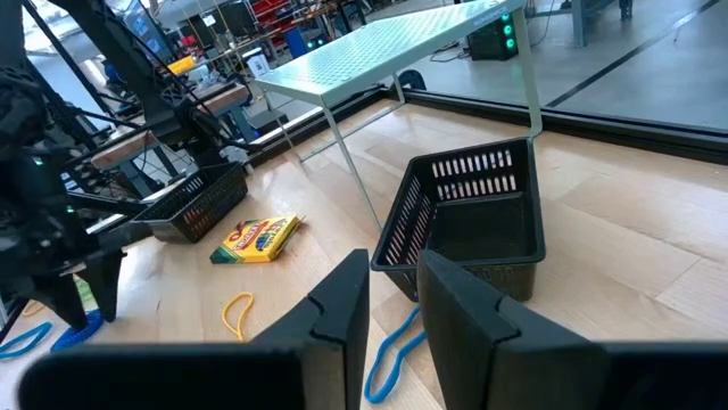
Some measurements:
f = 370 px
How far does the surface at (693, 174) lie from the point of view of this shot? [m]
Its depth is about 0.290 m.
Tell me the distance between the camera and the surface at (580, 247). [m]
0.273 m.
How far off is the surface at (112, 236) from whoever took this picture? [m]
That's 0.394 m.
From where this photo was taken, how far away is the surface at (603, 31)? [m]
The camera is 3.014 m from the surface at (603, 31).
Quick one: the surface at (348, 232) nearer the lens than the surface at (354, 325)? Reply YES or NO.
NO.
the depth at the surface at (360, 325)? [m]
Estimated at 0.081 m.
Compute the norm of the vector from the surface at (354, 325) to the surface at (360, 325). [m]
Just about 0.012 m.
